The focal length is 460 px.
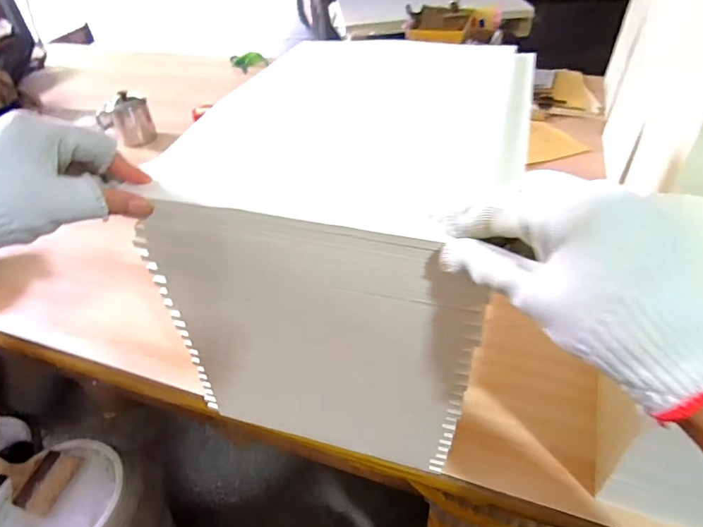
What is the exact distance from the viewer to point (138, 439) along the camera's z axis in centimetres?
144.1

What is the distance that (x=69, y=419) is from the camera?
149.2cm

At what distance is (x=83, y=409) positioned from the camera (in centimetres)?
149.5

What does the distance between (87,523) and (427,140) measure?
874 millimetres

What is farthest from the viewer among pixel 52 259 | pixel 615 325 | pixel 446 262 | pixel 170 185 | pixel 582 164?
pixel 582 164

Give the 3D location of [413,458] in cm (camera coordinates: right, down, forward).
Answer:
(6.5, 20.2, 46.1)

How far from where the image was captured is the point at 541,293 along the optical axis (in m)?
0.222

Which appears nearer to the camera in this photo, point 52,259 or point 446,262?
point 446,262

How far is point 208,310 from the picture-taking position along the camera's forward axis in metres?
0.411

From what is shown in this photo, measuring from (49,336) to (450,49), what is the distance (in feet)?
2.120

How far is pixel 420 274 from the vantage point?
0.297 metres

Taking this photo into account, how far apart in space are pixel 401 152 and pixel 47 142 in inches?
10.09

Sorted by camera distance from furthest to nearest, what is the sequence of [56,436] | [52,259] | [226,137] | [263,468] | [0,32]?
[0,32] > [56,436] > [263,468] > [52,259] > [226,137]

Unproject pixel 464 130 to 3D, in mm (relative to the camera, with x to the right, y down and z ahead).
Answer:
(100, -116, 412)

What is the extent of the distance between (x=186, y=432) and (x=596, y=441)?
4.102 ft

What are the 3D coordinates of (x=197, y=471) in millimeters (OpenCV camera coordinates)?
(-457, 622, 1324)

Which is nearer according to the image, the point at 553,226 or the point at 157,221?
the point at 553,226

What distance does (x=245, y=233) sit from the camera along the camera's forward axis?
1.105 feet

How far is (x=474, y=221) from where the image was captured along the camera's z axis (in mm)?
255

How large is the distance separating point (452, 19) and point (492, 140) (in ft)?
3.290

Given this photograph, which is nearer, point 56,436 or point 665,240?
point 665,240

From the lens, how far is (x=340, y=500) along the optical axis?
118.8 cm

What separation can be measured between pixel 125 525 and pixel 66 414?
0.865m
